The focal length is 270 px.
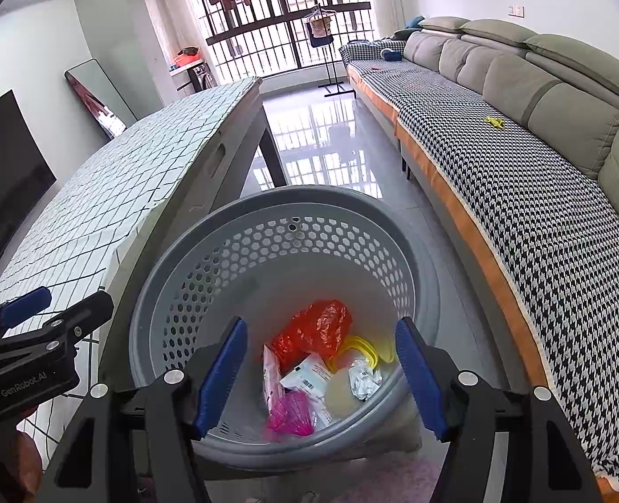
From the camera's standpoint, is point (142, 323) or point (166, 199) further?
point (166, 199)

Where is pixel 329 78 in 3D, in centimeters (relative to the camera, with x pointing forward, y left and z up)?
(323.3, -25.3, 239.5)

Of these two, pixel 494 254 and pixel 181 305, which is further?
pixel 494 254

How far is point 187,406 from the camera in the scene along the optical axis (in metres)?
0.063

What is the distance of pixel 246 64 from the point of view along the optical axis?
10.442ft

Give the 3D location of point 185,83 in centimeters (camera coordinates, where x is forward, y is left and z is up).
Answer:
(242.8, 141.5, 188.4)

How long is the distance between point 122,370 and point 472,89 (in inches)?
72.77

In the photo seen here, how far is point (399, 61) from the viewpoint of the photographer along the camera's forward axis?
1972 mm

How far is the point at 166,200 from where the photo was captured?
11.61 inches

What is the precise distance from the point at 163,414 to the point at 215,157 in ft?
1.577

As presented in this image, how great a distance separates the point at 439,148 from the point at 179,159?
2.534 ft

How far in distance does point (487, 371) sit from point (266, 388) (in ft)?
2.328

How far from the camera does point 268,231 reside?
0.326 metres

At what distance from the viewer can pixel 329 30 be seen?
96.21 inches

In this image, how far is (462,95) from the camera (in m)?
1.129

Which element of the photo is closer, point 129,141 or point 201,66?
point 129,141

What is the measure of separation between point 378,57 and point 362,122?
2.693 feet

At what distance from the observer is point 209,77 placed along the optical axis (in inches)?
112.66

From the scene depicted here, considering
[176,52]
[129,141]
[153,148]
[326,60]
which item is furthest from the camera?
[326,60]

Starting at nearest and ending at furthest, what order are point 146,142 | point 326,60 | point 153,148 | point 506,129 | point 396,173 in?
point 153,148 → point 146,142 → point 506,129 → point 396,173 → point 326,60

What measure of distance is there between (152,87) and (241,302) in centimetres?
247.9

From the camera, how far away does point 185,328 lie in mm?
276

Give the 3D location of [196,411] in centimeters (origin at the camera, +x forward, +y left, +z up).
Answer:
(6.1, 3.2, -4.4)
